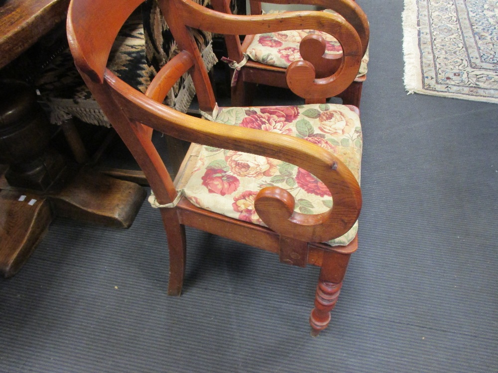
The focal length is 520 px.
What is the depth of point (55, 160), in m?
1.818
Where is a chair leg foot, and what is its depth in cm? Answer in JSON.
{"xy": [175, 250], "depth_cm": 147.0}
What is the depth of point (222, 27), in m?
1.342
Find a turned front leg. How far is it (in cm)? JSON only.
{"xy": [327, 290], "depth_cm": 131.5}
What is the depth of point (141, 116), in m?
1.082
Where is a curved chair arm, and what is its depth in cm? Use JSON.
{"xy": [265, 147], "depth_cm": 105.2}
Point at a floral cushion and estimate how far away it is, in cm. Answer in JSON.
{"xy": [259, 172], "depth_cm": 129.7}
